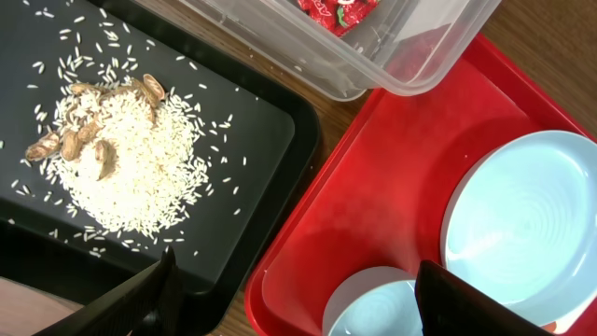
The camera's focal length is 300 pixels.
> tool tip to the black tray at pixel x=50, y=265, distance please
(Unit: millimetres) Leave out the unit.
205
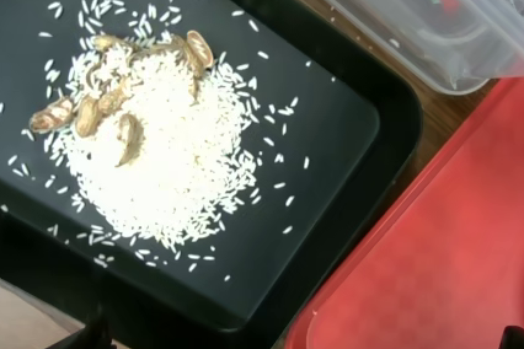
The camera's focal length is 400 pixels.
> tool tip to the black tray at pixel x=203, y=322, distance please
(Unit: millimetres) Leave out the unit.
166
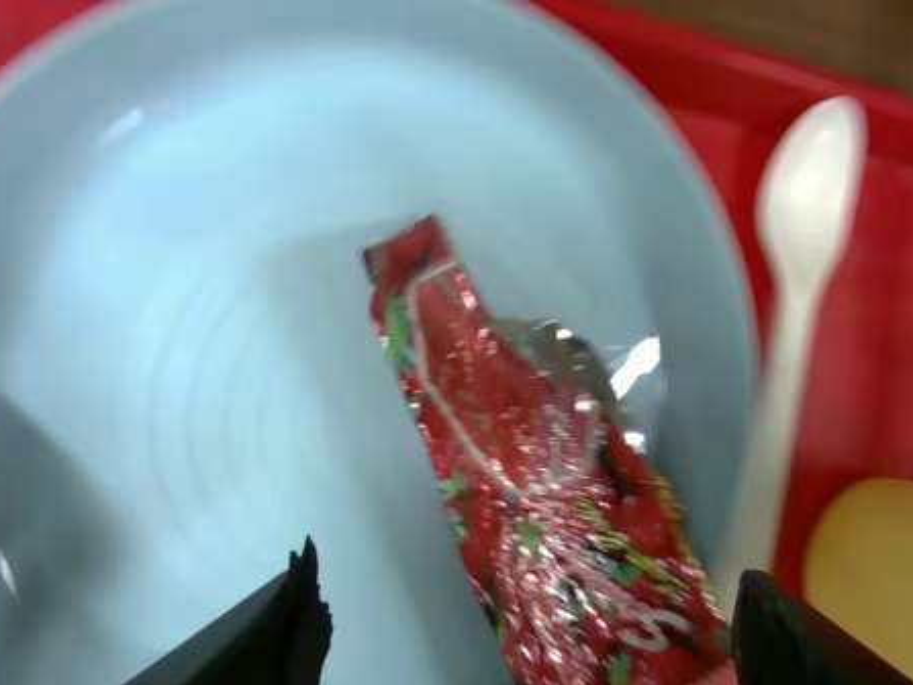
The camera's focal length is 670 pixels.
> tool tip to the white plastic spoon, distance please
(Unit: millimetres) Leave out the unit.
147
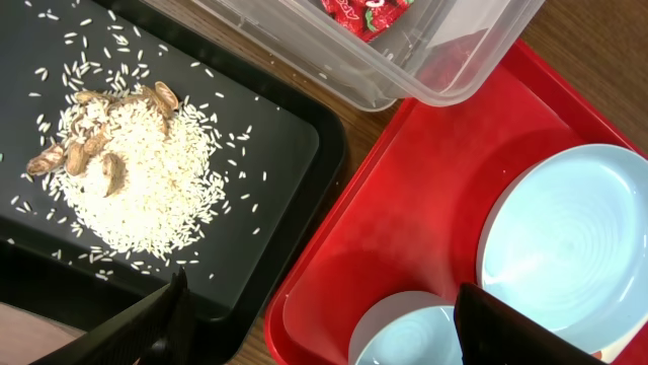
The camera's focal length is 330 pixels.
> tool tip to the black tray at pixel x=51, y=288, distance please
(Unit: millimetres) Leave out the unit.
206
